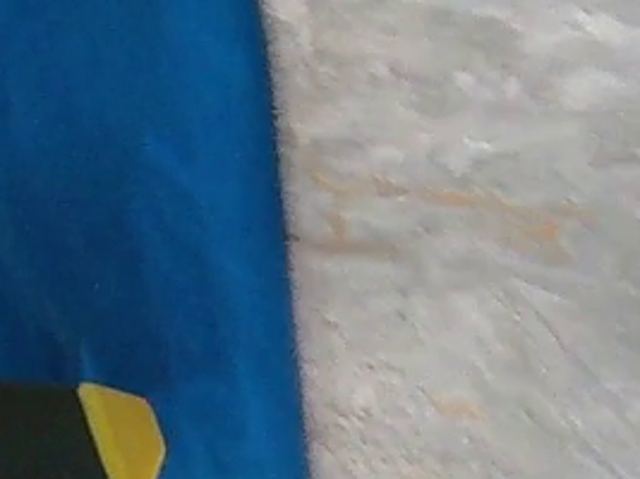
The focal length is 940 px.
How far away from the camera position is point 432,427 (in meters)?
0.24

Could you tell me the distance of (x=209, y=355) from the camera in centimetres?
26.3

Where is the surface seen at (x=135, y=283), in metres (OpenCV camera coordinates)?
(-0.054, 0.013, 0.272)

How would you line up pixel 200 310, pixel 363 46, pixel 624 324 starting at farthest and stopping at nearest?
pixel 200 310, pixel 363 46, pixel 624 324

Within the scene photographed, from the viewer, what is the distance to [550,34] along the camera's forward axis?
21.9cm

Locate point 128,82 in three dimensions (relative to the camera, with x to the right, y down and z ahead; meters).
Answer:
(-0.055, -0.045, 0.264)

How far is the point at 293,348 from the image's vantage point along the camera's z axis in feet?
0.83

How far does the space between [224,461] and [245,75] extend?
0.11 metres

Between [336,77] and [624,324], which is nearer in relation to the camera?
[624,324]

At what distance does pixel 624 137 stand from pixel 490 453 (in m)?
0.08

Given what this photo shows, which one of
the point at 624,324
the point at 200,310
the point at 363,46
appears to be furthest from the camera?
the point at 200,310

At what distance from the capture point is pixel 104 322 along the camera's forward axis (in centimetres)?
28.0

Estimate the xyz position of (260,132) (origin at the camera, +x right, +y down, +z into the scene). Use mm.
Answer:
(-16, -28, 250)

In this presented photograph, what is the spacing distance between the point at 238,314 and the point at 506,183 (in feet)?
0.26

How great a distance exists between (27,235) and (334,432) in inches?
4.55

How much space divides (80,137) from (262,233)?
0.07 m

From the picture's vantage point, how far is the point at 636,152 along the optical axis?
214mm

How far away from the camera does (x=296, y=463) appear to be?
0.26 meters

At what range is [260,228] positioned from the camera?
0.25m

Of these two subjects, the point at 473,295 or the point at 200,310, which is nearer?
the point at 473,295

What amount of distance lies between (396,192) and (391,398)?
5.2cm

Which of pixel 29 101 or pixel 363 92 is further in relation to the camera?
pixel 29 101

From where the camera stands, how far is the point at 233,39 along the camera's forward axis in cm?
25.0
